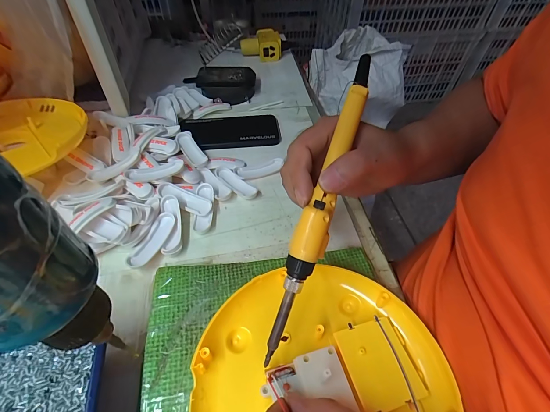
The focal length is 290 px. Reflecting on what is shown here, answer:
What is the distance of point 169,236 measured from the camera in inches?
12.49

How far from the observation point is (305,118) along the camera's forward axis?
19.78 inches

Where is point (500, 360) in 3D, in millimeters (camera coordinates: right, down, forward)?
(159, 109, 202)

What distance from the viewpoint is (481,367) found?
0.686 feet

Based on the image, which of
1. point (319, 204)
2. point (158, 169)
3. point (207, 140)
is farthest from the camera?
point (207, 140)

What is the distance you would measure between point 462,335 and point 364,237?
0.136 meters

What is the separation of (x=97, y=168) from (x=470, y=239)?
0.427 m

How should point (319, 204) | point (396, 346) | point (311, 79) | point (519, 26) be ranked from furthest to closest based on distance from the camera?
point (519, 26) → point (311, 79) → point (396, 346) → point (319, 204)

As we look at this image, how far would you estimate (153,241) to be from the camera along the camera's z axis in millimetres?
315

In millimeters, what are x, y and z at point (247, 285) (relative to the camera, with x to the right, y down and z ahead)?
(-24, 69, 250)

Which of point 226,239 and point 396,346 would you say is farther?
point 226,239

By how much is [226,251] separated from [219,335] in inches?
4.11

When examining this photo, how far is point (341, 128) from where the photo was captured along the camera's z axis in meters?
0.223

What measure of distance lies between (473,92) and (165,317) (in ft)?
1.360

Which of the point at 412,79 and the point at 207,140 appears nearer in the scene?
the point at 207,140

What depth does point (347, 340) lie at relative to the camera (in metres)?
0.223

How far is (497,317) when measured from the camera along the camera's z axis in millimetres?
210

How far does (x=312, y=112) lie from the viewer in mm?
509

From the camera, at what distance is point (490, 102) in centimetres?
31.1

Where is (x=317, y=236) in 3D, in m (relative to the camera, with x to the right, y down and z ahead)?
(0.028, 0.020, 0.187)

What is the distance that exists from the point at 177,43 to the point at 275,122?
0.433m

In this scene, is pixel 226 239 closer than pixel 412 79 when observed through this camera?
Yes

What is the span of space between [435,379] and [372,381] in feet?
0.160
